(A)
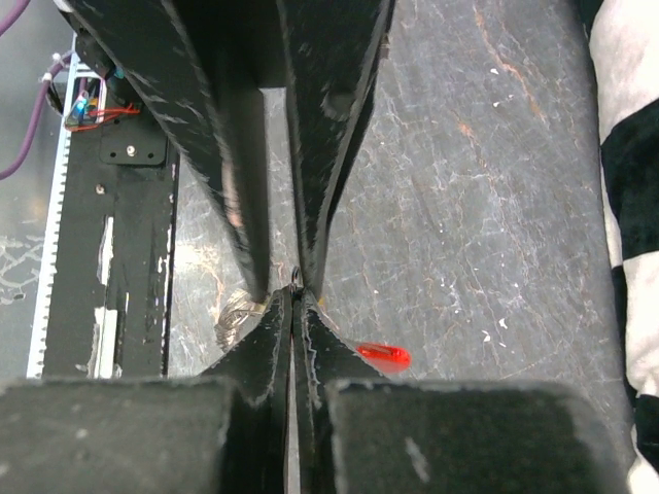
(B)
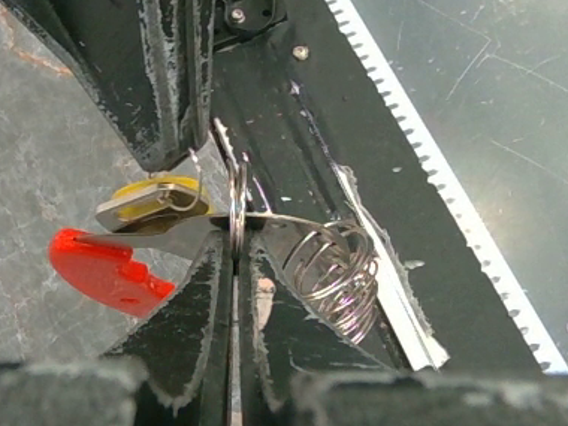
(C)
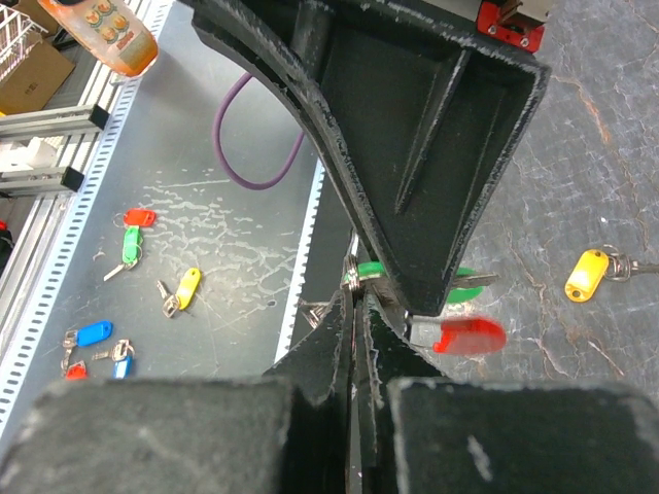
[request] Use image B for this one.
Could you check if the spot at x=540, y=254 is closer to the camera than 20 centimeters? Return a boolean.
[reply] False
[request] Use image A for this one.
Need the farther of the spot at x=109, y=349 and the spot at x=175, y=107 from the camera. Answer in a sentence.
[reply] Seen from the camera, of the spot at x=109, y=349 and the spot at x=175, y=107 the further one is the spot at x=109, y=349.
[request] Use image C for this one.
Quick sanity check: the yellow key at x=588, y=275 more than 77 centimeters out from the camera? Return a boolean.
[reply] False
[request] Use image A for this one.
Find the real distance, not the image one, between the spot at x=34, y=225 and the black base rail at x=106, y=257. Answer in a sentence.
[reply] The real-world distance between the spot at x=34, y=225 and the black base rail at x=106, y=257 is approximately 8.3 centimeters.
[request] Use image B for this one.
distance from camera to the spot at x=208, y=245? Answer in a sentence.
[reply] Measured from the camera, the spot at x=208, y=245 is 13.6 centimeters away.
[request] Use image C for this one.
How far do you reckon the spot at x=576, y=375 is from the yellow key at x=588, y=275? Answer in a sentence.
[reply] A string stretched from the spot at x=576, y=375 to the yellow key at x=588, y=275 would measure 8.3 centimeters.
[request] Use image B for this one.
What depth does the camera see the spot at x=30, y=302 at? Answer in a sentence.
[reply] The distance from the camera to the spot at x=30, y=302 comes out to 40.1 centimeters.
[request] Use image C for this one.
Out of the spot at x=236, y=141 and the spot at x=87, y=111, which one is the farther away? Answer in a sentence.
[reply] Between the spot at x=236, y=141 and the spot at x=87, y=111, the object deeper in the scene is the spot at x=87, y=111.
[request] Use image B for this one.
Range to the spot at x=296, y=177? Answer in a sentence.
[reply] The spot at x=296, y=177 appears at a camera distance of 42.4 centimeters.
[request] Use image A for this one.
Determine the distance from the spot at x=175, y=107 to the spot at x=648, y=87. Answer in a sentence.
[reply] The vector from the spot at x=175, y=107 to the spot at x=648, y=87 has a length of 51.4 centimeters.
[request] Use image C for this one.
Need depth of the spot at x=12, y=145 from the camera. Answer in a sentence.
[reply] Looking through the camera, the spot at x=12, y=145 is about 75.9 centimeters away.
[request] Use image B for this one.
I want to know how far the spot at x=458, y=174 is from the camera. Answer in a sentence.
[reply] The camera depth at the spot at x=458, y=174 is 42.1 centimeters.
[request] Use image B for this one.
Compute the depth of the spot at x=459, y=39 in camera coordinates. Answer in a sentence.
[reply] Seen from the camera, the spot at x=459, y=39 lies at a depth of 45.7 centimeters.
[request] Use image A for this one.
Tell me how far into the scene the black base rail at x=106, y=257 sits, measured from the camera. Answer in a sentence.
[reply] The distance from the camera to the black base rail at x=106, y=257 comes out to 43.9 centimeters.
